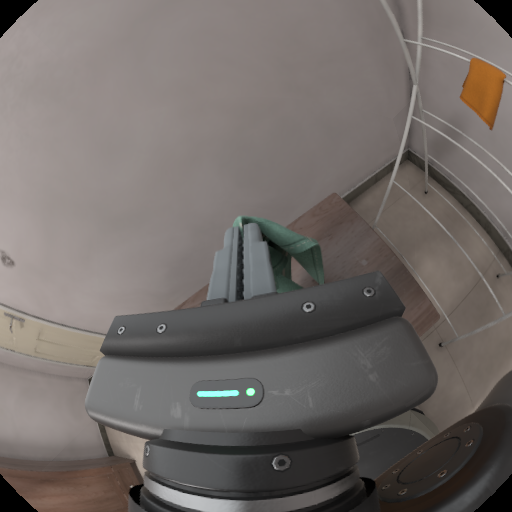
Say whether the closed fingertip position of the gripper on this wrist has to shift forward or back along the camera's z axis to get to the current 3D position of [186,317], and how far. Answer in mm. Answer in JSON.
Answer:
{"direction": "back", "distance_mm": 86}

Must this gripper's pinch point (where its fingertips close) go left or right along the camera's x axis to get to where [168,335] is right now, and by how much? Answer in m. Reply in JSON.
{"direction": "left", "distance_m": 0.021}

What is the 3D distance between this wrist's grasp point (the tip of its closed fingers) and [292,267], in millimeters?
331

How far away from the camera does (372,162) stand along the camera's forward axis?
82.4cm

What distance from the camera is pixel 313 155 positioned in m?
0.675

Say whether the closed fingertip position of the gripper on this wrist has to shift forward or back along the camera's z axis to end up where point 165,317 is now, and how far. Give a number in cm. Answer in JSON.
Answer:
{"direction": "back", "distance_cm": 8.5}

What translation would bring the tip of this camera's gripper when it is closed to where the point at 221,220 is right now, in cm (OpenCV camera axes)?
(-12.1, -11.9, 59.3)

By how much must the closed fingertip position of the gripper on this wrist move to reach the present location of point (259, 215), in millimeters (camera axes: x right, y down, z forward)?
(23, -150, 658)

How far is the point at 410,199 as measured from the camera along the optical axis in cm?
82.3

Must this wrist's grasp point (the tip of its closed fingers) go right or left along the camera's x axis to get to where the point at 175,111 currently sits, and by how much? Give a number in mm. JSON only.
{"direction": "left", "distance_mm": 192}

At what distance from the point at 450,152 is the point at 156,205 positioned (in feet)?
4.224

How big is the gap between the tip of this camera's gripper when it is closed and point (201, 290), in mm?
456

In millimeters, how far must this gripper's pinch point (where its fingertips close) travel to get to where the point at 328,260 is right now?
329

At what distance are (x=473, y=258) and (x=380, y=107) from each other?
818 millimetres

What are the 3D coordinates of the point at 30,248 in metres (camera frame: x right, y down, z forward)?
(-0.799, -0.027, 0.393)

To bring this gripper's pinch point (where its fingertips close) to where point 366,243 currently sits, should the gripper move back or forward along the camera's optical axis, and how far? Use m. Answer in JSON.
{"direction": "forward", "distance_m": 0.251}

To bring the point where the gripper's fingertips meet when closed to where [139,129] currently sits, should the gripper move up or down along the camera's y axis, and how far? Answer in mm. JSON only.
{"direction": "up", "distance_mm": 303}

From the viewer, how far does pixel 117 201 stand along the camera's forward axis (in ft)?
1.621

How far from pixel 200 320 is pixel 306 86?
0.679 m

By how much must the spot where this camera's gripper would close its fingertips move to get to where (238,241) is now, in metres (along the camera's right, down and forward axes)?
(-0.003, 0.005, -0.022)
